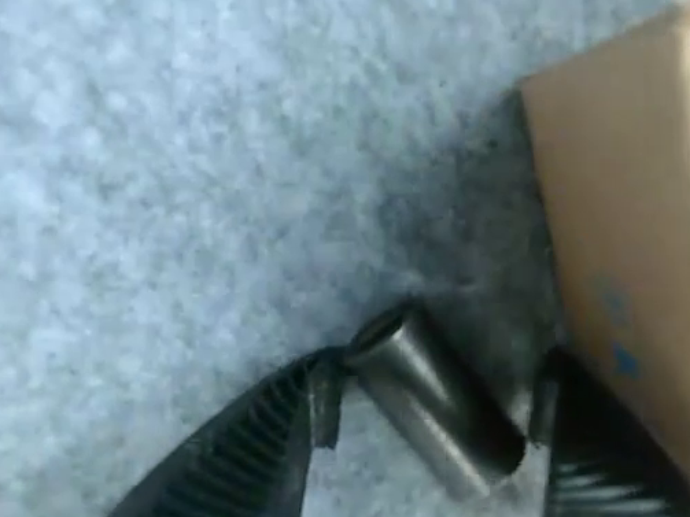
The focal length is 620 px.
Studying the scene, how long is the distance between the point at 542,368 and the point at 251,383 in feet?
0.176

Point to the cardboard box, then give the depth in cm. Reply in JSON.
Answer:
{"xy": [634, 218], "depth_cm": 7.8}

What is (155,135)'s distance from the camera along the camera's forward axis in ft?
0.361

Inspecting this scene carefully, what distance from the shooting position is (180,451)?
3.71 inches

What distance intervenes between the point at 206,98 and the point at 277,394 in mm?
52

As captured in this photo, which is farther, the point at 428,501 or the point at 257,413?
the point at 428,501

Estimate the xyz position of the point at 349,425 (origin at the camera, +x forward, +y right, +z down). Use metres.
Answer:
(0.120, 0.001, 0.032)

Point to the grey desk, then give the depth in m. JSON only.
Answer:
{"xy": [148, 121], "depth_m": 0.110}

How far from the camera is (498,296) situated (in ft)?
0.384

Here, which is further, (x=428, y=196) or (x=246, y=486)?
(x=428, y=196)

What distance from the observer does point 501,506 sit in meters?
0.124

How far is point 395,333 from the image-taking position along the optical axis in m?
0.101

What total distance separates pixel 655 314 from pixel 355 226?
0.054m

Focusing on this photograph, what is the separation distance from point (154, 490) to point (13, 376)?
0.149 ft

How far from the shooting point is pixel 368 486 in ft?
0.402

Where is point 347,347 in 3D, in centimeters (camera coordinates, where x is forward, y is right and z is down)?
(11.3, 0.1, 1.6)

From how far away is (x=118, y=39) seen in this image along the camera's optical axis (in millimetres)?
107

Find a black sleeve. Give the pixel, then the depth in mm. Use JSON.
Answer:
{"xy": [442, 410], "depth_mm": 102}

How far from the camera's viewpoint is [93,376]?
117 millimetres
